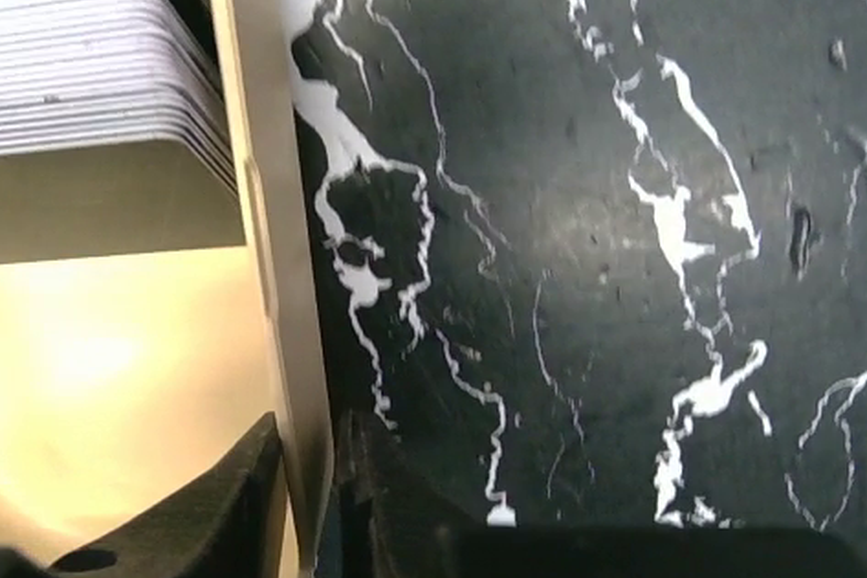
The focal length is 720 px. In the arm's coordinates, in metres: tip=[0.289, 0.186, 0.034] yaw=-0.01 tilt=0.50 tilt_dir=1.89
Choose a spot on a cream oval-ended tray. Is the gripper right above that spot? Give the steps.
Cream oval-ended tray: pixel (41, 292)
Where the gripper would land: (314, 425)
Error right in the picture ≈ -0.063 m
Error up in the picture ≈ 0.021 m
Picture right, in the arm's axes = (cos(yaw), sin(yaw)) = (cos(-0.01), sin(-0.01)) = (1.000, -0.010)
Picture up, in the arm's axes = (-sin(yaw), cos(yaw)) = (0.010, 1.000)
Move = error right × picture right + error up × picture up = -0.063 × (1.000, -0.010) + 0.021 × (0.010, 1.000) = (-0.063, 0.022) m
Goal = tip + move = (0.289, 0.186) + (-0.063, 0.022) = (0.226, 0.208) m
Distance to move = √((-0.063)² + 0.022²) = 0.067 m
Lined up (within 0.02 m)? 0.067 ≥ 0.02, so no
